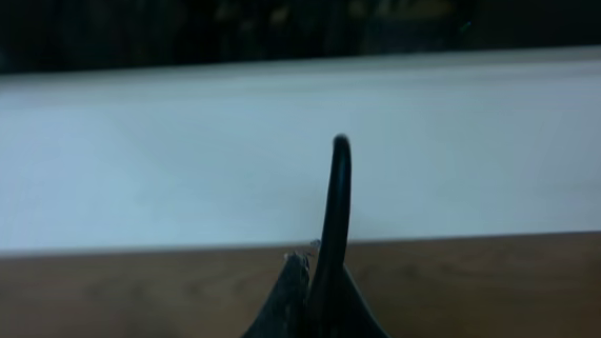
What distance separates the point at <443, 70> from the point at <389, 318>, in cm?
42.8
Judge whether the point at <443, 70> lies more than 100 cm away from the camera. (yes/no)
No.
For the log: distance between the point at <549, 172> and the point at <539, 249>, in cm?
17.6
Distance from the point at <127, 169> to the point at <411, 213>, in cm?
55.4
